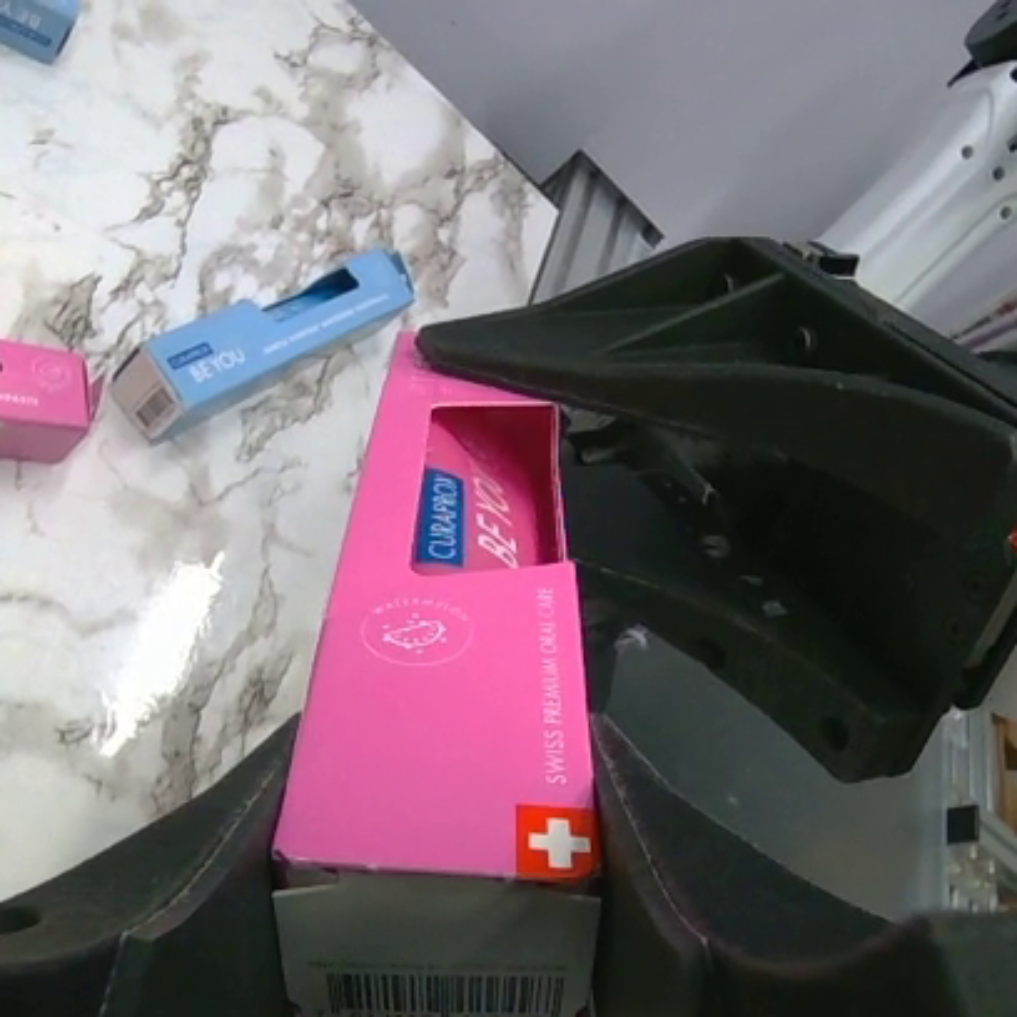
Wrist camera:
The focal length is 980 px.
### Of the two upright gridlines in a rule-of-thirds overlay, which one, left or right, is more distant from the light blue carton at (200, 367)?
Right

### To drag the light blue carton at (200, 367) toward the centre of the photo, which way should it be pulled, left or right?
Right

